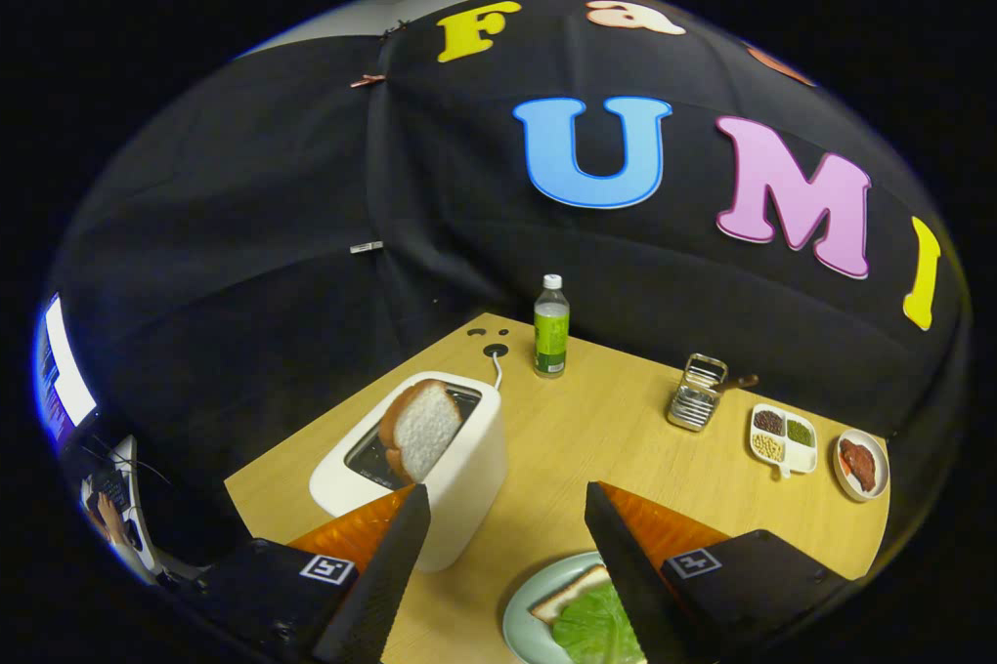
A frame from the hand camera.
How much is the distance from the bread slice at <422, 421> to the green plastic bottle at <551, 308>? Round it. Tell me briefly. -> My estimate is 38 cm.
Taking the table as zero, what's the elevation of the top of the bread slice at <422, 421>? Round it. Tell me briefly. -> Its top is 23 cm up.
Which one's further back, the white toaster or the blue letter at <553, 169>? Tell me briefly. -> Looks like the blue letter.
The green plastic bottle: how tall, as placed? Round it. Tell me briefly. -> It's 21 cm tall.
